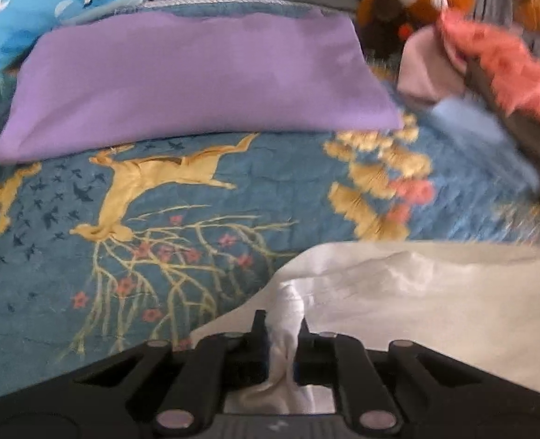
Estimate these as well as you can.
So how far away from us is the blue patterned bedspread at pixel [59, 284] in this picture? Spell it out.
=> Nineteen centimetres
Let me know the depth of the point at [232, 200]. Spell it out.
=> Twenty-five centimetres
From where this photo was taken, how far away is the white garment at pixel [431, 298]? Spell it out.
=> Seventeen centimetres
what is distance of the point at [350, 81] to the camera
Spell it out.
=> Thirty-four centimetres
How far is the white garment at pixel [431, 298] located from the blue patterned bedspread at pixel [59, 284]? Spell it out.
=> Twenty-three centimetres
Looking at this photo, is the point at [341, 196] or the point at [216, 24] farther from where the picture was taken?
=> The point at [216, 24]
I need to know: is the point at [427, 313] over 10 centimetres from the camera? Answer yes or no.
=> Yes
